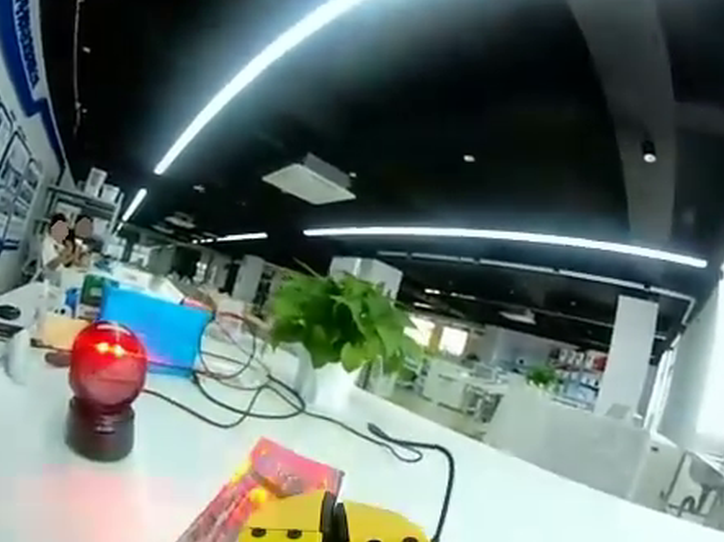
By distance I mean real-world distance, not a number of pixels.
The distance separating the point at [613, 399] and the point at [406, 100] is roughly 14.5 feet.
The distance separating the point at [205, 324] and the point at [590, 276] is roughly 15.6 feet.
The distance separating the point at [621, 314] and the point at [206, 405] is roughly 17.3 feet.
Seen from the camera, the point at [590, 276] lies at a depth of 13.1 feet.
